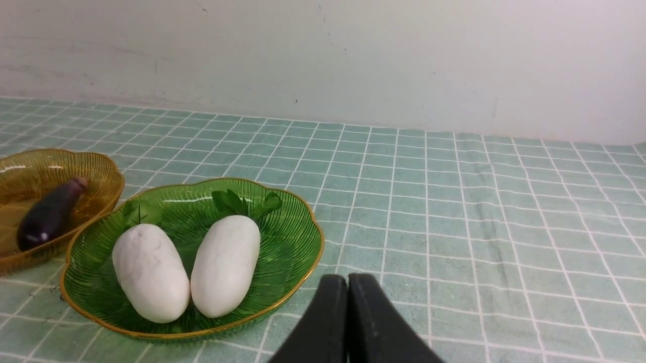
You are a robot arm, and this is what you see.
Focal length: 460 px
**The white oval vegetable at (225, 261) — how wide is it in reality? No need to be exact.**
It's about 6 centimeters across.

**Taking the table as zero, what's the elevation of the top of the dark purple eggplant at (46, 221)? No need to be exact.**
It reaches 4 centimeters.

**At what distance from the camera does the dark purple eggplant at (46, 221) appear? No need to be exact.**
Roughly 50 centimeters from the viewpoint.

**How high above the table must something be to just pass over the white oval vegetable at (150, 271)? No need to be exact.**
Its top is 5 centimeters up.

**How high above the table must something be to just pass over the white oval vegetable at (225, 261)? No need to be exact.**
Its top is 5 centimeters up.

